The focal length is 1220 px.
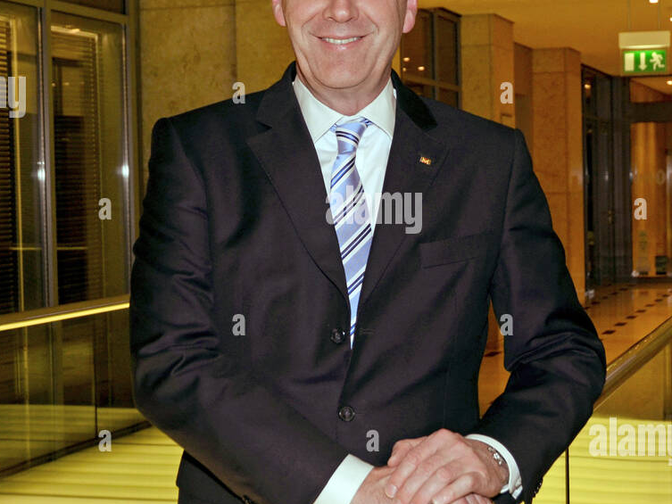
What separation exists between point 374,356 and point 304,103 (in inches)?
14.7

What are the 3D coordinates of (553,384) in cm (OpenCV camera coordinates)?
(29, 18, 160)

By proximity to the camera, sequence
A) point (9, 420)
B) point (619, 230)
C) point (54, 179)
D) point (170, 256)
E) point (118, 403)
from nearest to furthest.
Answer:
point (170, 256) < point (9, 420) < point (118, 403) < point (54, 179) < point (619, 230)

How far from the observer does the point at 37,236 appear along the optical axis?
25.8 feet

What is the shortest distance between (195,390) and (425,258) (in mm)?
351

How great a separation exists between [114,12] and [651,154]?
14.1m

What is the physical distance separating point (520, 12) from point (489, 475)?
40.9 feet

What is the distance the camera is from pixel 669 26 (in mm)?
14895

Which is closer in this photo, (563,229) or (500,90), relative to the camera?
(500,90)

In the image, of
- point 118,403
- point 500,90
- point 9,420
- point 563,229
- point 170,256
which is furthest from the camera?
point 563,229

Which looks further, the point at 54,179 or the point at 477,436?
the point at 54,179

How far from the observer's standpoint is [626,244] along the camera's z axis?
807 inches

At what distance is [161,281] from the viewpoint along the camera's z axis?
151 centimetres

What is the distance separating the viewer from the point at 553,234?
175 centimetres

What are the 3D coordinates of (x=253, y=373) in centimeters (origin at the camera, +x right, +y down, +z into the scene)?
(-11, 16, 158)

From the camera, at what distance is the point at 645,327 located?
13.8 m

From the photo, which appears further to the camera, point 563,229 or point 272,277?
point 563,229

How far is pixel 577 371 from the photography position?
1.61m

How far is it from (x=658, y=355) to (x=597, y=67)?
16.4 m

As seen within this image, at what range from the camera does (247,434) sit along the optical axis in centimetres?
144

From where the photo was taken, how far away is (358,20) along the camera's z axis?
1.58 meters

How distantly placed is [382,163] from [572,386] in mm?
397

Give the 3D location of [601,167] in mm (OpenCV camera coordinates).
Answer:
(4434, -1413, 20200)
